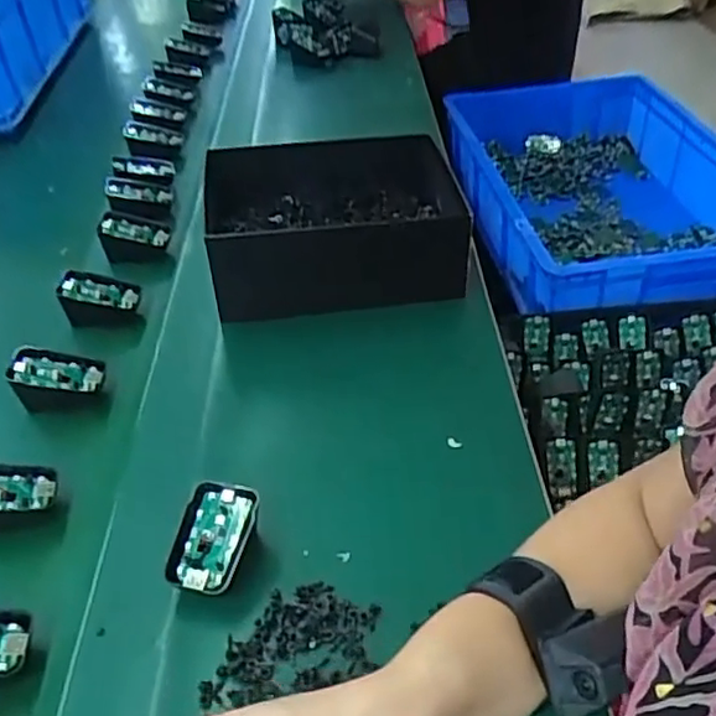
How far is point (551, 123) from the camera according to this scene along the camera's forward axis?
132.8 cm

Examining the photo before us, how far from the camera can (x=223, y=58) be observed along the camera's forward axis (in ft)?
4.129

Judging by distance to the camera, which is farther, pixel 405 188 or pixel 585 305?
pixel 585 305

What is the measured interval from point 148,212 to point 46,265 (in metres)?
0.118

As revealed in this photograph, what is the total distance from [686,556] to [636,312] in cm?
74.7

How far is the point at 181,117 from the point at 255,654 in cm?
77.7

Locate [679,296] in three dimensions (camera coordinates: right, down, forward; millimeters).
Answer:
(407, -77, 921)

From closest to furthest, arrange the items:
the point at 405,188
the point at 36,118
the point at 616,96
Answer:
the point at 405,188
the point at 36,118
the point at 616,96

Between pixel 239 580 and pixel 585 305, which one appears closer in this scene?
pixel 239 580

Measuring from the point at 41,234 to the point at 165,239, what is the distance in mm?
161

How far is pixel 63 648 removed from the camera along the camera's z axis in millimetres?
424

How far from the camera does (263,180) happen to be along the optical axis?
75.0 centimetres

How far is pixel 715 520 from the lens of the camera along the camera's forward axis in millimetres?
224

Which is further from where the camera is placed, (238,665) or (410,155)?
(410,155)

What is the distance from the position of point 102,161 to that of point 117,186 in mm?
73

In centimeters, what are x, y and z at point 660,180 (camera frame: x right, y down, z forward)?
(51.5, -29.9, 125.9)

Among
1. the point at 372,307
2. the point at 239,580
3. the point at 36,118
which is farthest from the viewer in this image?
the point at 36,118

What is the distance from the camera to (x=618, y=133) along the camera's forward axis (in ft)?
4.431

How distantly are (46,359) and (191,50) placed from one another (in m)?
0.747

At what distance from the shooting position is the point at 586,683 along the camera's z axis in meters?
0.270

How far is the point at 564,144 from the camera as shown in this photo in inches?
53.06

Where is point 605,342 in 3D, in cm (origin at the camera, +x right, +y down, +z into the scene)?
(30.9, -1.9, 91.0)

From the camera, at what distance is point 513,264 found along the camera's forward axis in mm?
1101
